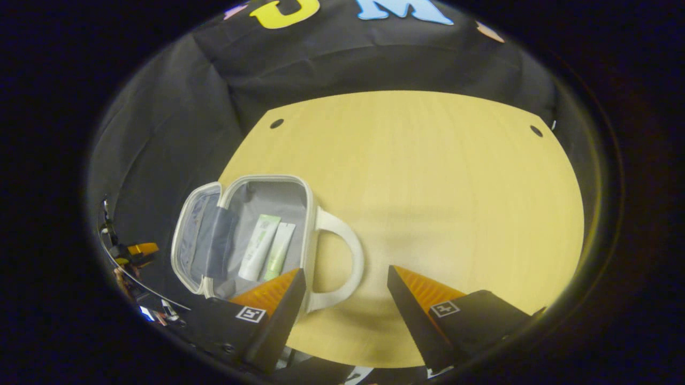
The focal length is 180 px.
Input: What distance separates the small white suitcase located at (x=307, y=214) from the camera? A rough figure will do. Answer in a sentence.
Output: The small white suitcase located at (x=307, y=214) sits 20 centimetres from the camera.
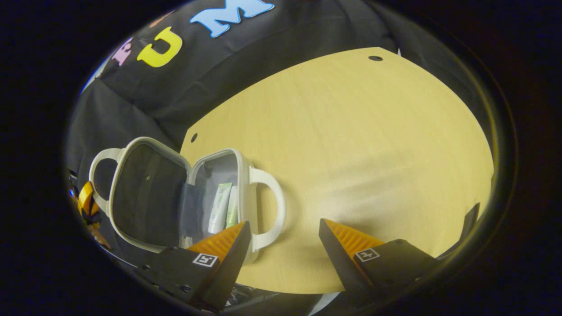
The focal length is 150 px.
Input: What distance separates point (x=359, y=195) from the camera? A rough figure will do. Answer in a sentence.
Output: Point (x=359, y=195) sits 20 centimetres from the camera.
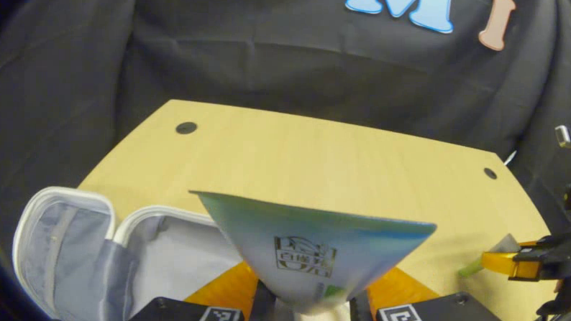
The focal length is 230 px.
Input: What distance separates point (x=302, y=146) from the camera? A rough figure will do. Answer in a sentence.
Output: Point (x=302, y=146) sits 57 centimetres from the camera.
